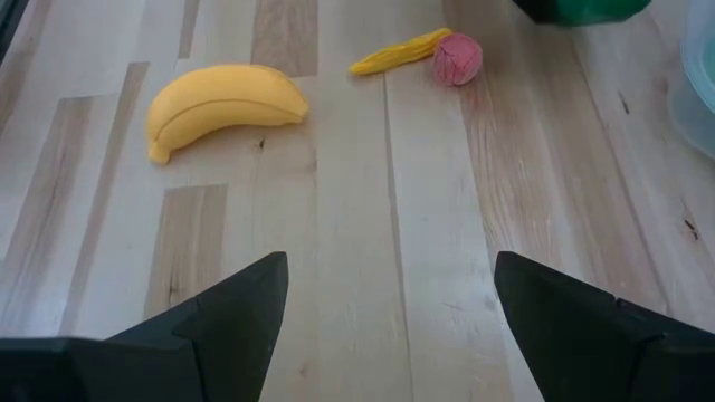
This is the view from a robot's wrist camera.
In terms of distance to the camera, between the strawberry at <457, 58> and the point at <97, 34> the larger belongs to the point at <97, 34>.
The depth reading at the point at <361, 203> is 20 centimetres.
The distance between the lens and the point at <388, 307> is 18 centimetres.
